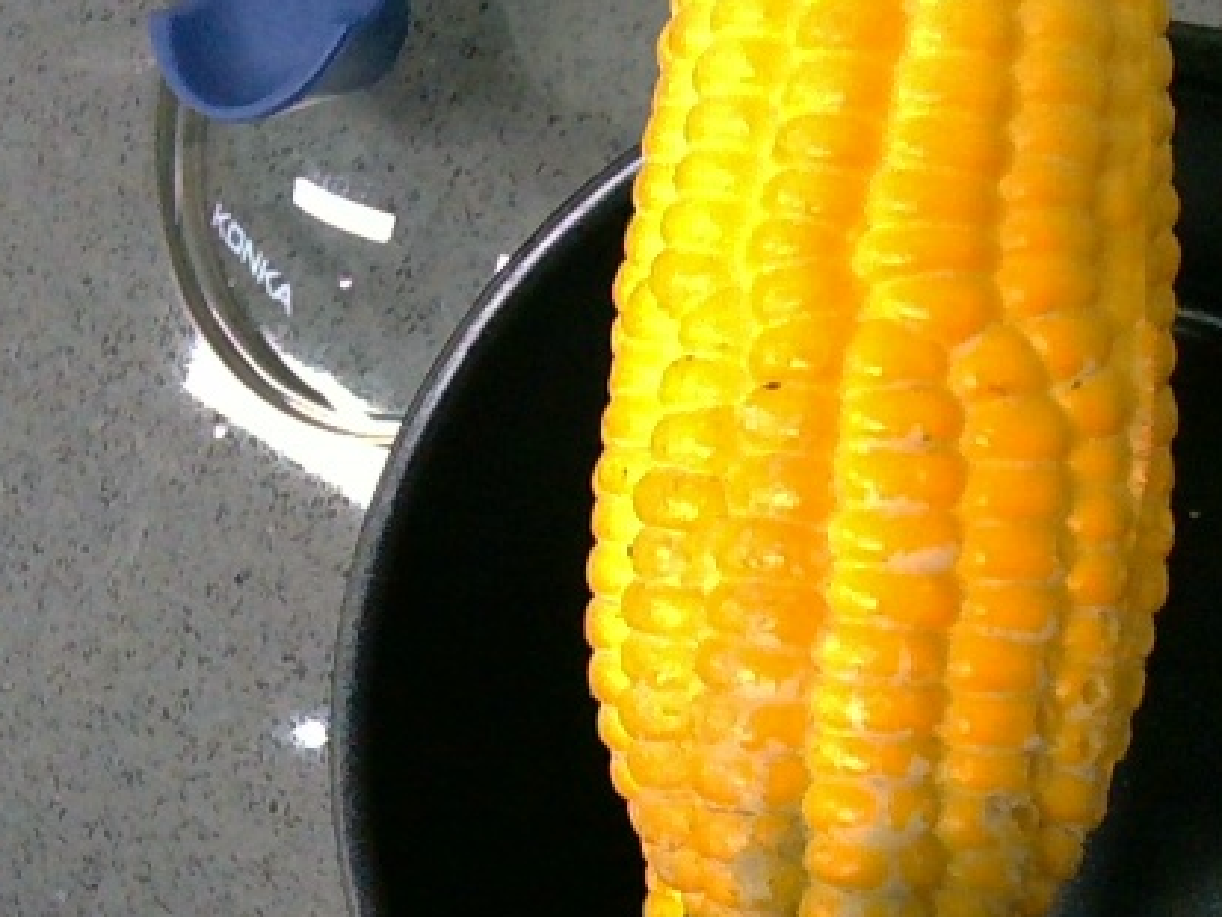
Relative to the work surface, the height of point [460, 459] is 75 mm.
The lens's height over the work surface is 209 mm.
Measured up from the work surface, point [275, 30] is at 46 mm.
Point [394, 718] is 74 mm above the work surface.
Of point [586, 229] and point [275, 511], point [586, 229] is higher.
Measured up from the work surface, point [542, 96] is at 0 mm.
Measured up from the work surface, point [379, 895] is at 80 mm.
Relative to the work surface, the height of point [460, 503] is 71 mm.
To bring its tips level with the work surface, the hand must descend 115 mm.
